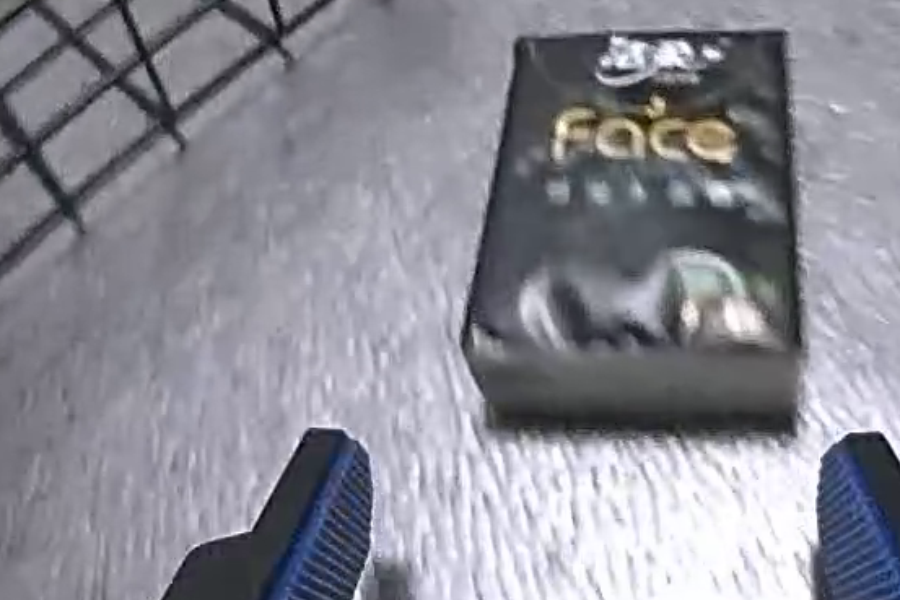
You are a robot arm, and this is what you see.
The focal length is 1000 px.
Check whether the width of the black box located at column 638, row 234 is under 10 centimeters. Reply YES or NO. YES
